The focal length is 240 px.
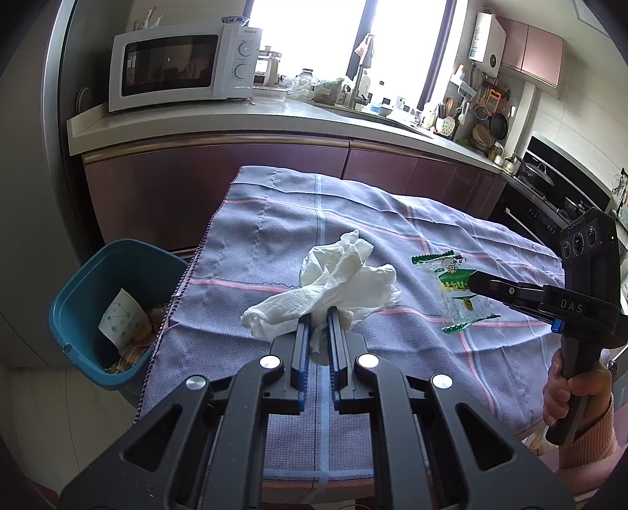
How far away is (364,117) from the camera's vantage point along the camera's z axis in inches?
41.71

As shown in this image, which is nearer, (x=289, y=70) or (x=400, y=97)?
(x=289, y=70)

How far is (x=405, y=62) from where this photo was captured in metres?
1.166

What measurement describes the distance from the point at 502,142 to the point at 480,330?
7.144ft

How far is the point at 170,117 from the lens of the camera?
37.5 cm

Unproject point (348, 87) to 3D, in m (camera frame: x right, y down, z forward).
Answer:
(0.154, -0.803, 0.966)

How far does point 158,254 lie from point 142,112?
44.8 cm

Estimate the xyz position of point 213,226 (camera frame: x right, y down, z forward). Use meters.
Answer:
(-0.116, -0.031, 0.254)

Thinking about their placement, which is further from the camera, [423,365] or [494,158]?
[494,158]

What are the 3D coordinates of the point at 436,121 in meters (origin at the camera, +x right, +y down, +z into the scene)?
(0.875, -0.963, 1.421)

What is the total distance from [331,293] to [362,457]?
12.2cm

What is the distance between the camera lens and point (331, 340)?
0.090m

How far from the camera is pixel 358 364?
0.076 metres

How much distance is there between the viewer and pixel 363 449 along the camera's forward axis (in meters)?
0.123

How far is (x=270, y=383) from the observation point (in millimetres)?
70

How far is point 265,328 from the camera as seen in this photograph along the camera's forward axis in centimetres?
11.3

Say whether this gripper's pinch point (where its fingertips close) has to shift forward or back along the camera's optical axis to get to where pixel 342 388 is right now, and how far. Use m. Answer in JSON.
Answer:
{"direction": "back", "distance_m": 0.062}

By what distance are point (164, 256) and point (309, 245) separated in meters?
0.196

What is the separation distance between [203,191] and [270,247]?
382mm

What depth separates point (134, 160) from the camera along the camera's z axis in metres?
0.385

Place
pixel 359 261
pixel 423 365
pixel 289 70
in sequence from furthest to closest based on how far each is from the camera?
pixel 289 70 > pixel 423 365 > pixel 359 261

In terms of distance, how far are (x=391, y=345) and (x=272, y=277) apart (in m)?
0.125

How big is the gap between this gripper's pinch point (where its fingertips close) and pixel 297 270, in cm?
10.6

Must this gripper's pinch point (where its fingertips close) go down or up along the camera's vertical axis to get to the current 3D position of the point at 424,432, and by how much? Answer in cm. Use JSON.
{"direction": "down", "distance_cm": 2.3}

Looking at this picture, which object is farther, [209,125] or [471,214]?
[471,214]

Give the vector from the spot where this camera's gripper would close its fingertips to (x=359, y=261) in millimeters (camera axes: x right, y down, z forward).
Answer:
(24, -30, 3)

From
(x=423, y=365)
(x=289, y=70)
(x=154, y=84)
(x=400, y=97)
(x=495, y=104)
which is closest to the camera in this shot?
(x=423, y=365)
